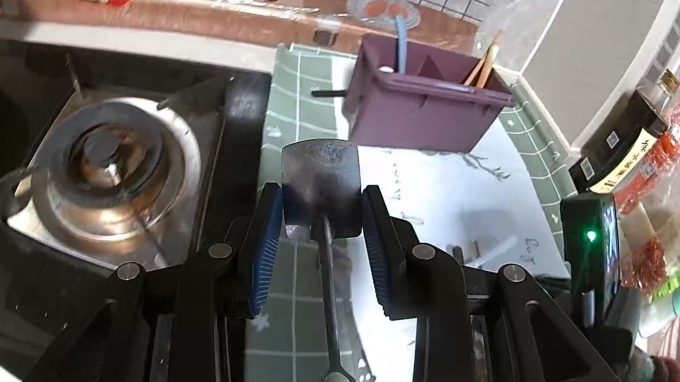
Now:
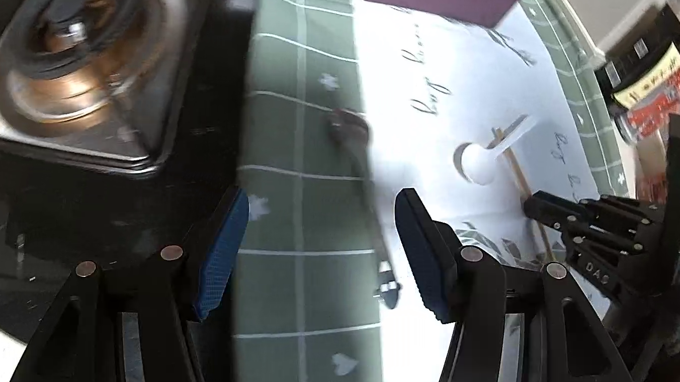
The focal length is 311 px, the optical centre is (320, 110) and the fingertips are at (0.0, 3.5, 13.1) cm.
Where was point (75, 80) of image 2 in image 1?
[112, 212]
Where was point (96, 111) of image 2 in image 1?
[131, 239]
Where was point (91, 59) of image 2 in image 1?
[127, 199]
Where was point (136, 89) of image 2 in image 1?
[164, 225]
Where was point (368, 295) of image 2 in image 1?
out of view
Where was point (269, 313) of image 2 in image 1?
out of view
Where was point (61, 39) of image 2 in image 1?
[95, 169]
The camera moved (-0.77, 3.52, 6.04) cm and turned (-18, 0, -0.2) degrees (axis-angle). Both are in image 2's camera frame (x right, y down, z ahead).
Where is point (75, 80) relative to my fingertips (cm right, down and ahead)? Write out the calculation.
In image 1: (112, 212)
Lens distortion: too large to triangulate
Depth by eye ≈ 15.1 cm
Right of the camera ≈ -15.6 cm
Down from the camera ≈ -1.9 cm
Offset = (right, down, depth) − fingertips = (-15.6, -1.9, 15.1) − (0.0, 3.5, 13.1) = (-15.6, -5.4, 2.0) cm
If I closed now, would that point be between the fingertips? no
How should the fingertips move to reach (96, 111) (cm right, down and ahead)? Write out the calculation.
In image 1: (131, 239)
Lens distortion: significant, but it mostly cancels in the depth
With the camera's turn undone = (131, 239) rotated by (18, 0, 0.2) degrees = (145, 134)
Disparity in x = 145 − 96 = 49 px
Pixels from centre = 145 − 320 = -175 px
Depth = (focal length × move right − pixels from centre × move ahead) / disparity = (311 × (-0.77) − (-175) × 6.04) / 49 = (-239.47 − (-1057)) / 49 = 817.53 / 49 = 16.7 cm
Right of the camera ≈ -14.8 cm
Down from the camera ≈ 0.1 cm
Offset = (right, down, depth) − fingertips = (-14.8, 0.1, 16.7) − (0.0, 3.5, 13.1) = (-14.8, -3.4, 3.6) cm
If I closed now, would that point be between the fingertips? no
